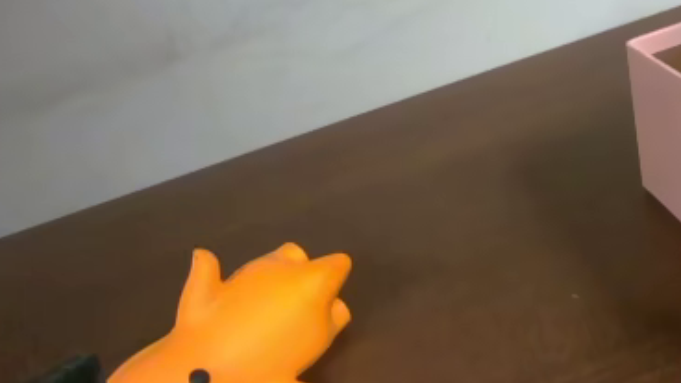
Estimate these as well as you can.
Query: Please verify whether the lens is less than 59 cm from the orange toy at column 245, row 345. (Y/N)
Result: Y
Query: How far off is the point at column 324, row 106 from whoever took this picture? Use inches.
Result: 24.9
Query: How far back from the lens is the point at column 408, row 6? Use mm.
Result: 582
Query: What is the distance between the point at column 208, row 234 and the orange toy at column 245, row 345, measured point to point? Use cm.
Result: 23.6
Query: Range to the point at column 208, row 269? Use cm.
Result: 32.7
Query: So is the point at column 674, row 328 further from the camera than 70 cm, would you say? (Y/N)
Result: N
